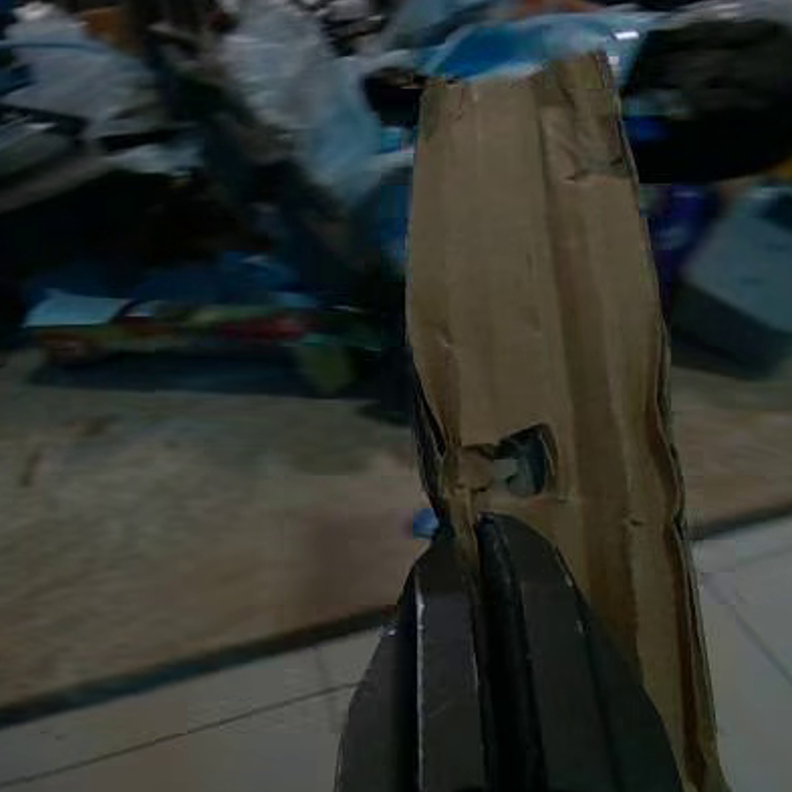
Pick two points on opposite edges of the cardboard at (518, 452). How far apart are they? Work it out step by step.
True span ≈ 3.9 cm
Edge pixels: (424, 466), (669, 432)
Apparent span = √((669 - 424)² + (466 - 432)²) = 247 px
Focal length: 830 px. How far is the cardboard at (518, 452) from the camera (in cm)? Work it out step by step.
Distance = focal length × true span / apparent span = 830 × 3.9 / 247 = 13.1 cm
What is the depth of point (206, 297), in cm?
36.1
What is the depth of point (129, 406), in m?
0.317
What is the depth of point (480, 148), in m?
0.148
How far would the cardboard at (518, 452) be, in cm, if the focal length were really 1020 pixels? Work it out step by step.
Distance = focal length × true span / apparent span = 1020 × 3.9 / 247 = 16.1 cm
